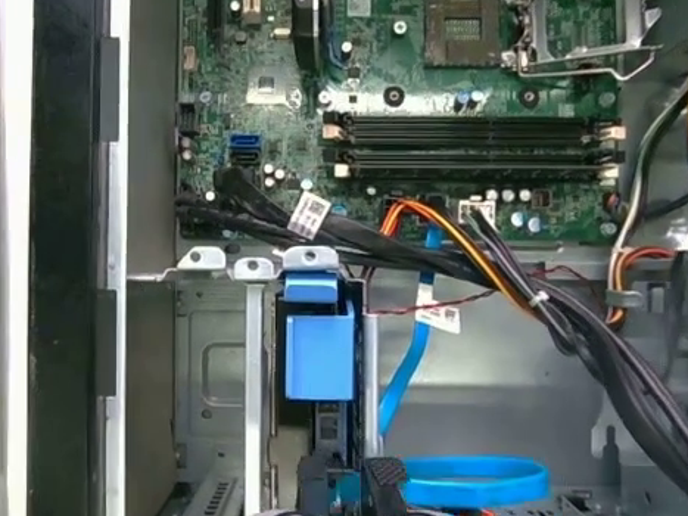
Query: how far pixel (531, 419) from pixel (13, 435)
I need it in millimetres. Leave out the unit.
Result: 307
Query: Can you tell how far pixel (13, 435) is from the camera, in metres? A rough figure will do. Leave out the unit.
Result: 0.34
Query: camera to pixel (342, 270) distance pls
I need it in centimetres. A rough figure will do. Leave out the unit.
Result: 19
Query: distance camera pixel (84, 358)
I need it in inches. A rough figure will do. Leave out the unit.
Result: 7
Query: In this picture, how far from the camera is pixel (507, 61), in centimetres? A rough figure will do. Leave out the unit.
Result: 33
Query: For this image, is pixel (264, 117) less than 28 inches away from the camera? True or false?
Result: true
